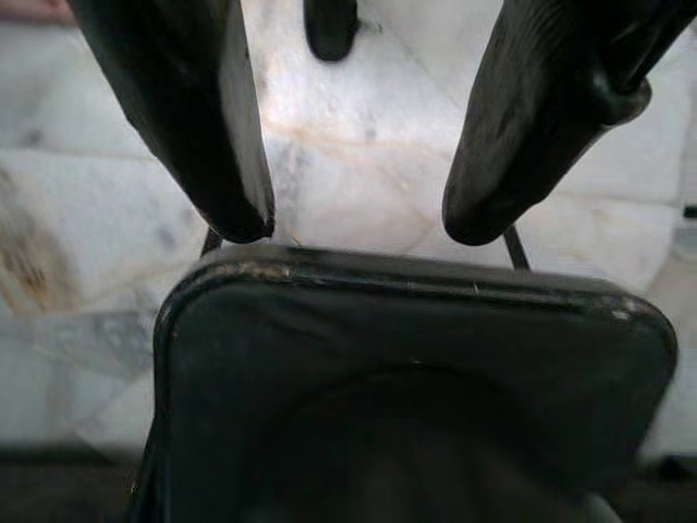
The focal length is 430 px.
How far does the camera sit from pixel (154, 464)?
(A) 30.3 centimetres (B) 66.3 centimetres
A
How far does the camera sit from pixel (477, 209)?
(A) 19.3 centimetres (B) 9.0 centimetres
B
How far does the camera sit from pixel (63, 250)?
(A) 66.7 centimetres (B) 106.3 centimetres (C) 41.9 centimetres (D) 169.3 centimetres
A
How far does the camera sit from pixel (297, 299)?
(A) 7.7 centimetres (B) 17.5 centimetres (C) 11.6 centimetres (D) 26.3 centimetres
D
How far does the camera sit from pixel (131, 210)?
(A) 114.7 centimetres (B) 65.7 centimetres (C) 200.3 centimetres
B
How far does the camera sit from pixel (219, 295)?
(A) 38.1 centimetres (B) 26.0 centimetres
B
